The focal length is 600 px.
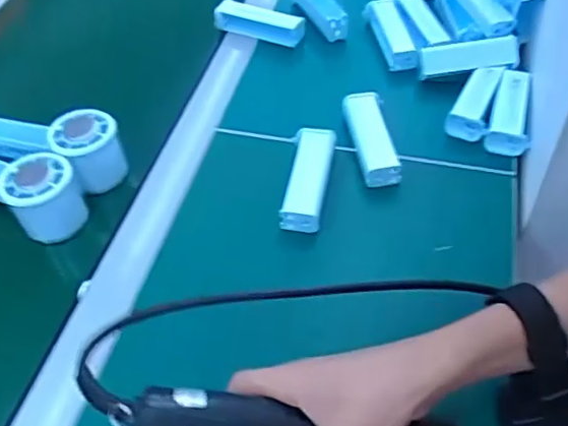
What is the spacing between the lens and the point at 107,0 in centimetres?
156.5

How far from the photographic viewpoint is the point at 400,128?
0.68m

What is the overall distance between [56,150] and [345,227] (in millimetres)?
273

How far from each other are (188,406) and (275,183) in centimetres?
28.4

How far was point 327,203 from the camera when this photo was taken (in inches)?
23.26

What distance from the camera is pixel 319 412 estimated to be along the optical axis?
13.79 inches

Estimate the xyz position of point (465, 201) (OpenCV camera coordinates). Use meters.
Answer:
(0.177, -0.011, 0.568)

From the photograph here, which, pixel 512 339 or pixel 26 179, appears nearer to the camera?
pixel 512 339

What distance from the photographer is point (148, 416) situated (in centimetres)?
34.2

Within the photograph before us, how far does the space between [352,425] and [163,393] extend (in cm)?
10.9

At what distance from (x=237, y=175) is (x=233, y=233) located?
0.189 feet

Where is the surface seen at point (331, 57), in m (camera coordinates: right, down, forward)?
(0.057, -0.184, 0.696)

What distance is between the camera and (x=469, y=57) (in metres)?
0.61

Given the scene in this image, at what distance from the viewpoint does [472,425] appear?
0.39 metres

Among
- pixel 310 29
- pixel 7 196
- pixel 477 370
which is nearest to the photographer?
pixel 477 370

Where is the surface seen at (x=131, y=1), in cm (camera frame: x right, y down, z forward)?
(-38.8, -54.4, 154.9)

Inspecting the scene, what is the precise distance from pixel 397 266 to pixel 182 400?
30.5 centimetres

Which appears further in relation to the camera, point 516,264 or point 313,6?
point 313,6

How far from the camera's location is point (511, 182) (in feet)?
1.81

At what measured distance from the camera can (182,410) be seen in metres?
0.34

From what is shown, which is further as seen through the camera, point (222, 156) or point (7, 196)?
point (222, 156)

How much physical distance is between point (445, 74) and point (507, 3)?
0.12 metres

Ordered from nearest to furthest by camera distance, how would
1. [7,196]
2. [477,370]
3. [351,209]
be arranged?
1. [477,370]
2. [7,196]
3. [351,209]
